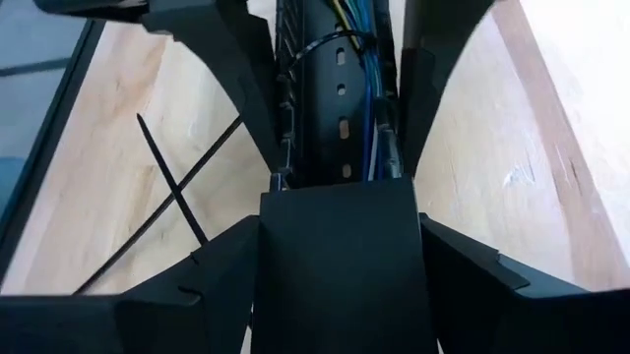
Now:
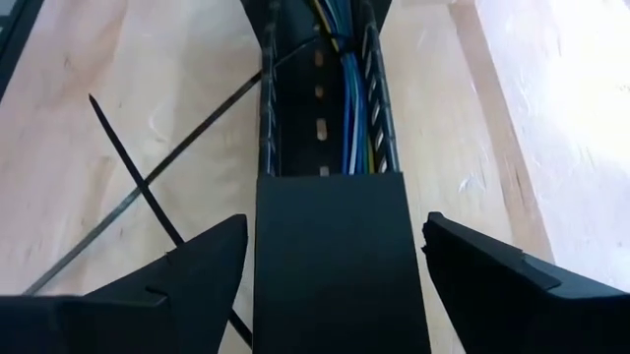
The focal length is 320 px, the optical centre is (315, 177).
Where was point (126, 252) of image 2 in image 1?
[166, 253]
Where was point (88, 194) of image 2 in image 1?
[134, 200]
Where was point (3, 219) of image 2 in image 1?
[66, 225]
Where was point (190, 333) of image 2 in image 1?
on the gripper
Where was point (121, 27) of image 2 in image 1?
[164, 48]
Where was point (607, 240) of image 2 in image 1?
out of view
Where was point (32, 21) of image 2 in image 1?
[93, 52]
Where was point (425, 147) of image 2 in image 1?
[462, 140]
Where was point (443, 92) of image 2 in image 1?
[480, 82]
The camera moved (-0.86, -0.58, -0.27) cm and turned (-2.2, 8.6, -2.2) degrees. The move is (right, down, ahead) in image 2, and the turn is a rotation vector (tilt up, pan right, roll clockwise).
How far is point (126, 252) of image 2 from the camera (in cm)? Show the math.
In image 1: (166, 253)
Lens distortion: small
Without the rotation = (166, 253) rotated by (2.2, -8.6, 2.2) degrees = (101, 239)
Shift in x = 101 - 126 = -25 px
Pixels from centre = 101 - 315 = -214 px
Depth = (focal length * move right - pixels from centre * move ahead) / shift = (320 * (-0.86) - (-214) * (-0.27)) / (-25) = (-275.2 - 57.78) / (-25) = -332.98 / (-25) = 13.3 cm
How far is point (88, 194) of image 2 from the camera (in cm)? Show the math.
In image 1: (134, 200)
Lens distortion: small
Without the rotation = (134, 200) rotated by (2.2, -8.6, 2.2) degrees = (64, 181)
Shift in x = 64 - 88 = -24 px
Pixels from centre = 64 - 315 = -251 px
Depth = (focal length * move right - pixels from centre * move ahead) / shift = (320 * (-0.86) - (-251) * (-0.27)) / (-24) = (-275.2 - 67.77) / (-24) = -342.97 / (-24) = 14.3 cm
